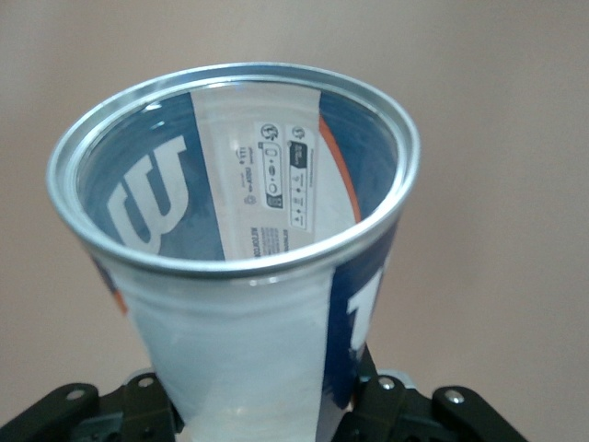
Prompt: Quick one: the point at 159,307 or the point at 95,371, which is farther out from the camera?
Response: the point at 95,371

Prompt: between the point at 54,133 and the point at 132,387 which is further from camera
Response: the point at 54,133

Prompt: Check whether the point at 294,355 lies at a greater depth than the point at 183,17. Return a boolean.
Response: false

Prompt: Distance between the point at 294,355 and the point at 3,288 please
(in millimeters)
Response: roughly 301 millimeters

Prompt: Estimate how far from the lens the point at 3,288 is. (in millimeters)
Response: roughly 281 millimeters

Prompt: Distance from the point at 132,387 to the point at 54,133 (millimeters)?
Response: roughly 263 millimeters

